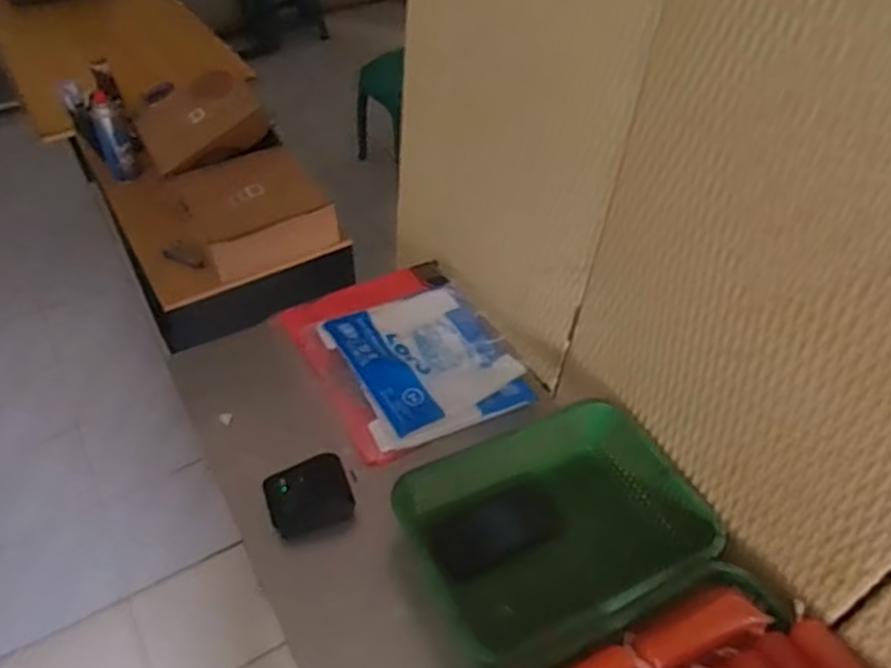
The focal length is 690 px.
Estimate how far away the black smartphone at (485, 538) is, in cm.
89.5
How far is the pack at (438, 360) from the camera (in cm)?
108.7
